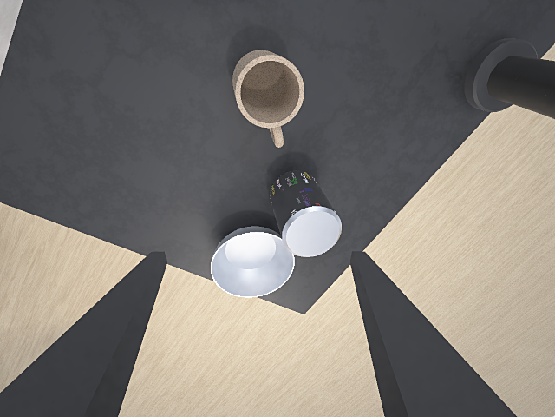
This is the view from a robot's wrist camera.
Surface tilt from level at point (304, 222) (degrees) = 0 degrees
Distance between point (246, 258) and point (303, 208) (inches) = 7.5in
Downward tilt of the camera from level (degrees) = 58 degrees
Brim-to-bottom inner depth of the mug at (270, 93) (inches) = 2.9in
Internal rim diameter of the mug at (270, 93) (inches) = 2.4in
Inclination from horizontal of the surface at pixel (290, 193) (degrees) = 90 degrees
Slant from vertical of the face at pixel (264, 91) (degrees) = 90 degrees
